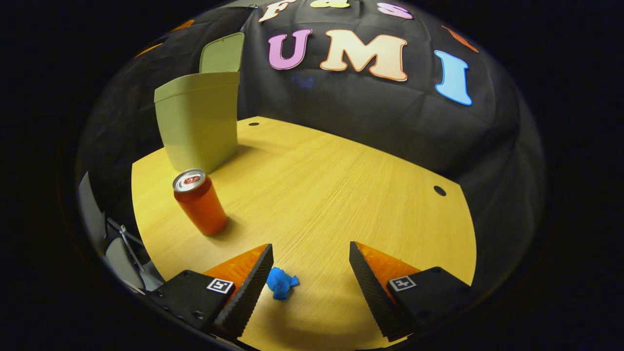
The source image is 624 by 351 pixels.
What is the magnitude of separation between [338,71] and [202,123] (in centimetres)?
58.3

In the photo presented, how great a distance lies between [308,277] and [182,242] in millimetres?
227

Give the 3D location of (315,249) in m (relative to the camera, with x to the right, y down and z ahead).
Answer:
(0.010, 0.103, 0.233)

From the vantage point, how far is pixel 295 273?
19.7 cm

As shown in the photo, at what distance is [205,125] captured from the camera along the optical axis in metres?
0.282

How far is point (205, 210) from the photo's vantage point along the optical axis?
0.194 metres

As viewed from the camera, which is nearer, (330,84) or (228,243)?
(228,243)

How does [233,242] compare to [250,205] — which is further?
[250,205]

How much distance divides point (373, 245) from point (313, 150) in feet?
1.273

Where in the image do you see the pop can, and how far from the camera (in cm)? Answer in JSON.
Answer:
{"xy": [200, 202], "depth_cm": 17.9}

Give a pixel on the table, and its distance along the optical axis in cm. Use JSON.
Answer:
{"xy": [341, 185], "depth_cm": 37.9}

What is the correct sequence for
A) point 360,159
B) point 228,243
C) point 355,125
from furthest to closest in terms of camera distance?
point 355,125 > point 360,159 > point 228,243

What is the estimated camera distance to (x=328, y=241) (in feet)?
0.816

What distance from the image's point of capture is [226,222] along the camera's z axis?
0.255 m

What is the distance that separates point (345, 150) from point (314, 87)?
0.386m

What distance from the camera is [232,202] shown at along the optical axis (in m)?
0.296

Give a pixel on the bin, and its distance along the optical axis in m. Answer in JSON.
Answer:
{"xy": [200, 124], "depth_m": 0.263}

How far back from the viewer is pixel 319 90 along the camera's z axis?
59.3 cm

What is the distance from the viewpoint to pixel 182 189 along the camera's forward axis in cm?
16.0

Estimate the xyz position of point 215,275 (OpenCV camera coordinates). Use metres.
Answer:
(-0.065, 0.067, 0.082)

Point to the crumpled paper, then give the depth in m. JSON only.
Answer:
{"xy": [281, 283], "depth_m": 0.168}
